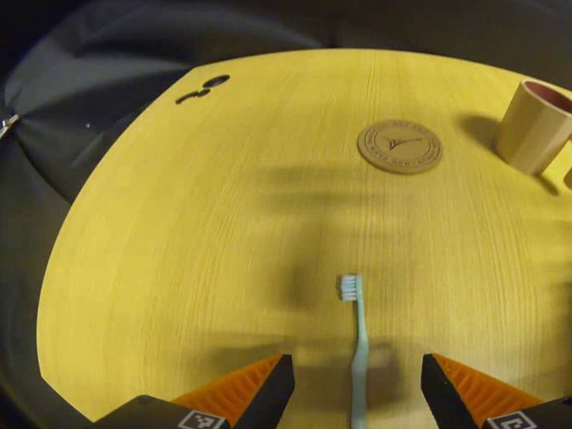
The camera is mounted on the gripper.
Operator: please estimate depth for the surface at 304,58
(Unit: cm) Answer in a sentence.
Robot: It's 41.8 centimeters away.
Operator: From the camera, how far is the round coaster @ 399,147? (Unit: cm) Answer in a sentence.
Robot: It's about 24.5 centimeters away.
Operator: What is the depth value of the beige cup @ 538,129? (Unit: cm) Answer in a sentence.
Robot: I'd estimate 15.3 centimeters.
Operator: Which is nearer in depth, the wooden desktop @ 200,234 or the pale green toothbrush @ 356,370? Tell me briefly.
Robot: Looks like the pale green toothbrush.
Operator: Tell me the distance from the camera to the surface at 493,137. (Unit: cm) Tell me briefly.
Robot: 23.5 centimeters from the camera.
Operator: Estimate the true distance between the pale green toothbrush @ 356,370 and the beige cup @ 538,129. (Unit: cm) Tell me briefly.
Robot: Around 27.5 centimeters, point to point.
